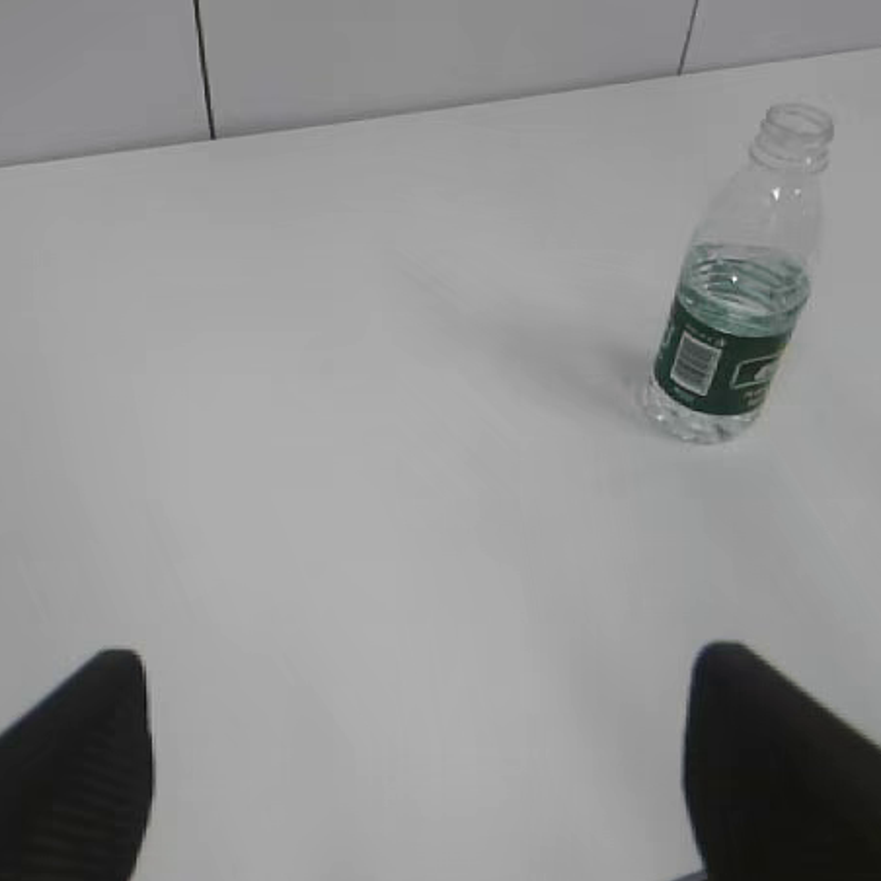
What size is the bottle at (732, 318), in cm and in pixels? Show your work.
Real size: about 16.7 cm
Edge pixels: (692, 440), (803, 105)
Size in the image = sqrt((803 - 692)^2 + (440 - 105)^2) = 353 px
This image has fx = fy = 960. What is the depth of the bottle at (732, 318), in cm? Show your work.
Distance from the camera = focal length * real size / size in the image = 960 * 16.7 / 353 = 45.4 cm
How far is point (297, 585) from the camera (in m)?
0.44
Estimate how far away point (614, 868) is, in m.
0.35
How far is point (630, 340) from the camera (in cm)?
56.4
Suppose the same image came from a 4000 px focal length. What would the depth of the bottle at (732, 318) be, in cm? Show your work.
Distance from the camera = focal length * real size / size in the image = 4000 * 16.7 / 353 = 189.2 cm
